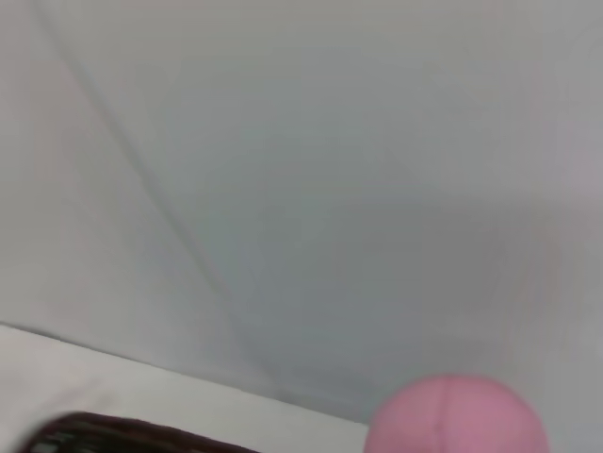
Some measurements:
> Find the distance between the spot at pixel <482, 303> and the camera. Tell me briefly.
The range from the camera to the spot at pixel <482, 303> is 10.9 in.
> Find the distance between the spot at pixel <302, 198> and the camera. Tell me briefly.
The range from the camera to the spot at pixel <302, 198> is 11.2 in.
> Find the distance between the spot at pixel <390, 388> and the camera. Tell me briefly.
The range from the camera to the spot at pixel <390, 388> is 14.6 in.
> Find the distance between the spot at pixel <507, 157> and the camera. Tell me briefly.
The range from the camera to the spot at pixel <507, 157> is 8.5 in.
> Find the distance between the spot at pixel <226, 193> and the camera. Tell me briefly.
The range from the camera to the spot at pixel <226, 193> is 12.3 in.
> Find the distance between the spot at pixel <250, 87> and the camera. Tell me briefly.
The range from the camera to the spot at pixel <250, 87> is 9.9 in.
